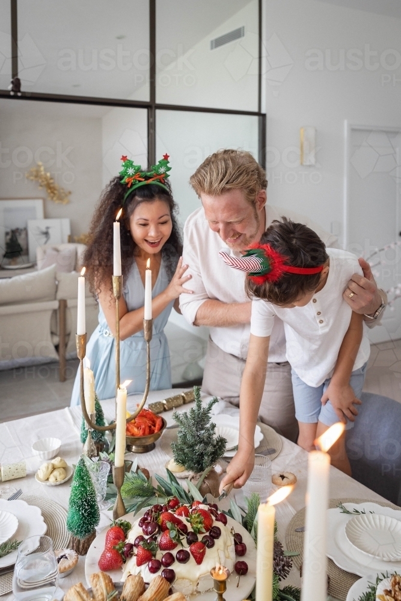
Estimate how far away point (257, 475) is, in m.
1.138
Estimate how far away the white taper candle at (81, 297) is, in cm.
102.9
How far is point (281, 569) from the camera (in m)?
0.831
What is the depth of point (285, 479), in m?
1.174
